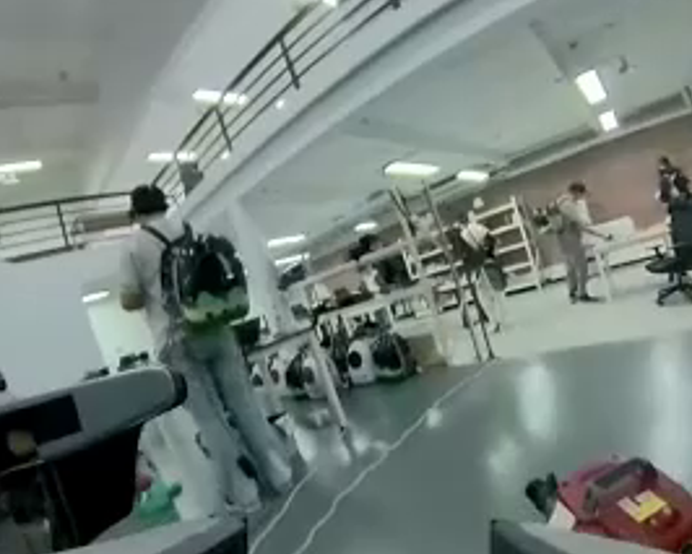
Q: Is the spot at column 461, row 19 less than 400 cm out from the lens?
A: yes
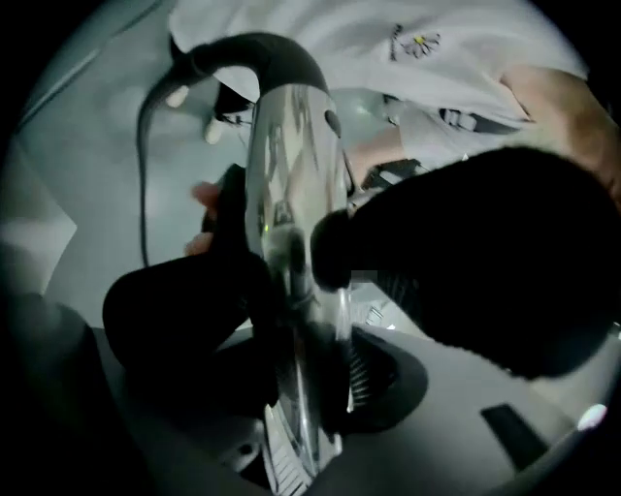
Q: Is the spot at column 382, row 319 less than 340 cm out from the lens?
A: no
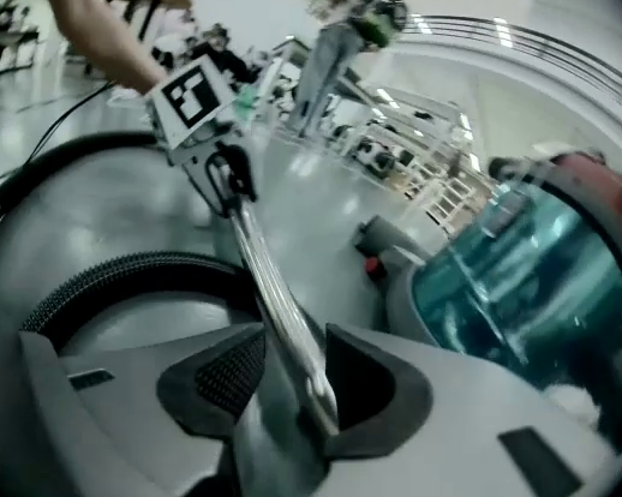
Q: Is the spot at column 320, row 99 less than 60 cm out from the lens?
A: no
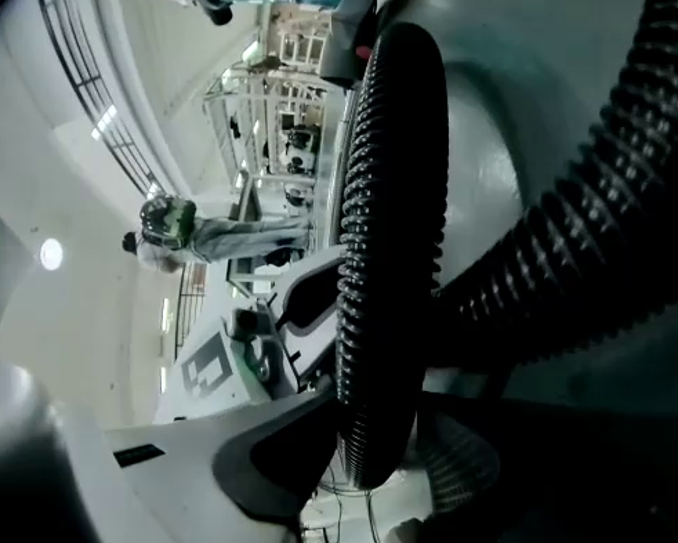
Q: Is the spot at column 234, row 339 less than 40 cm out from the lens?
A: yes
